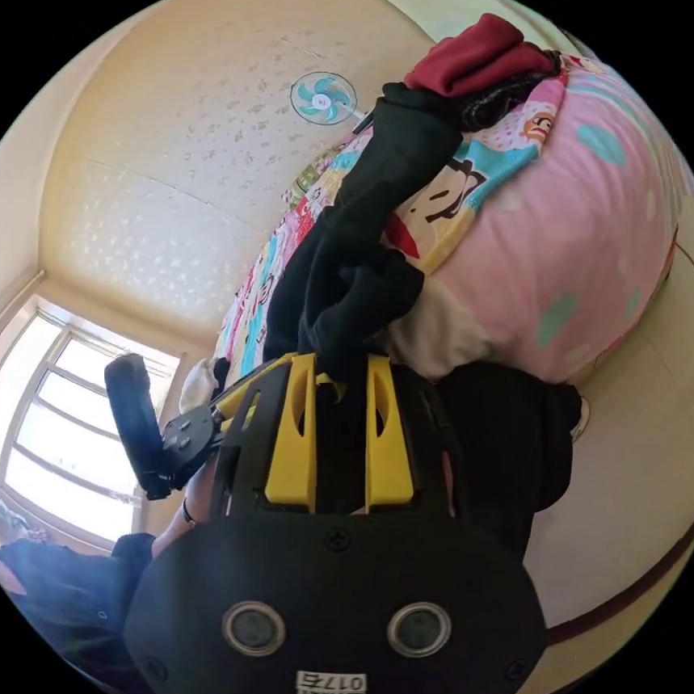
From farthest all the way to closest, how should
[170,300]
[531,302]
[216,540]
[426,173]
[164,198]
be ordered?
1. [170,300]
2. [164,198]
3. [426,173]
4. [531,302]
5. [216,540]

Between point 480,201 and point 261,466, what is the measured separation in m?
0.25

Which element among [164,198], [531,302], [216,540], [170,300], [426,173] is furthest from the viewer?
[170,300]

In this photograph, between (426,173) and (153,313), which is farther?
(153,313)

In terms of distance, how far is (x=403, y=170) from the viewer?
0.27 meters

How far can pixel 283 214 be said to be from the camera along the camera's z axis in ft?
5.24

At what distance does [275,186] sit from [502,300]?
186.3 centimetres

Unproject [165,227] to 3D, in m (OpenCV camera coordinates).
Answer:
(-1.528, -1.063, 1.399)

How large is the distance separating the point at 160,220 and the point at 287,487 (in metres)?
2.31

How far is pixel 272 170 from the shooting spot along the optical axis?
1345 millimetres

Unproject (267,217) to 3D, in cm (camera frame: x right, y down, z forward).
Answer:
(-62.2, -105.1, 159.7)

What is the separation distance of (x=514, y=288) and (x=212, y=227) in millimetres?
2089

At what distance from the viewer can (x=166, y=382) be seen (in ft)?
6.38

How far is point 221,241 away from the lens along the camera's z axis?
163.8cm

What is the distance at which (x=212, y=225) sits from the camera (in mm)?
1525

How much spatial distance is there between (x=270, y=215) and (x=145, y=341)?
1.82 metres

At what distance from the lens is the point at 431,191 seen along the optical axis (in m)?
0.24

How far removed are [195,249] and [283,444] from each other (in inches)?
87.14

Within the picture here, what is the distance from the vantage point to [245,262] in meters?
1.82

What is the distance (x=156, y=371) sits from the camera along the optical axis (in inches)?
75.68

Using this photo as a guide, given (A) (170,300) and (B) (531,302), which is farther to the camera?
(A) (170,300)

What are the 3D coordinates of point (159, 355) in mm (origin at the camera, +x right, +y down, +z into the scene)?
(-1983, 47, 1892)

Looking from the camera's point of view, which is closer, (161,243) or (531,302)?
(531,302)
